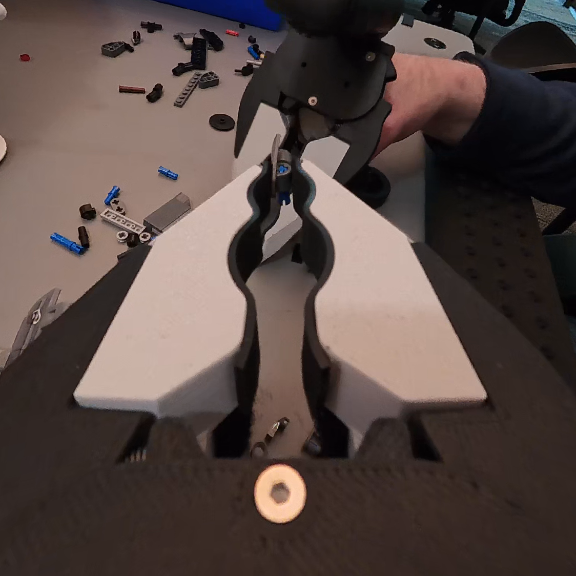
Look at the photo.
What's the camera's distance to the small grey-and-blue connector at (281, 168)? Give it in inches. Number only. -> 5.3
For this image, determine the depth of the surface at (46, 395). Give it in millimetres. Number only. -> 68
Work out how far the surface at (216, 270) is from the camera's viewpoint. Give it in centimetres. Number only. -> 8.8
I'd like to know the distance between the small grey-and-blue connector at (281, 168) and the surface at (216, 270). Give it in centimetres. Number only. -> 6.2
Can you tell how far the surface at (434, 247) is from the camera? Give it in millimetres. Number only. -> 315
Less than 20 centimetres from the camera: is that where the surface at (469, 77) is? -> nope
